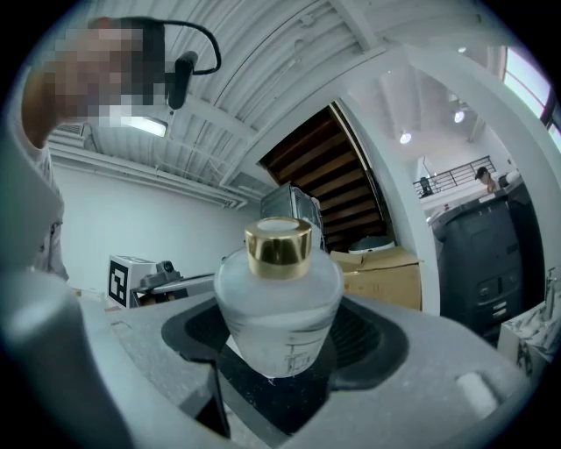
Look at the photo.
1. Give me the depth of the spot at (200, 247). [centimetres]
226cm
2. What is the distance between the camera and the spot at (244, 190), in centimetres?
253cm
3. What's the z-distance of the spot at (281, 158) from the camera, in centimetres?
188cm
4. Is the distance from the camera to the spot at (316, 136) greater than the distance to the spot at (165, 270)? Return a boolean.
true
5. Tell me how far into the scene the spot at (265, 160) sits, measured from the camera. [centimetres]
208cm
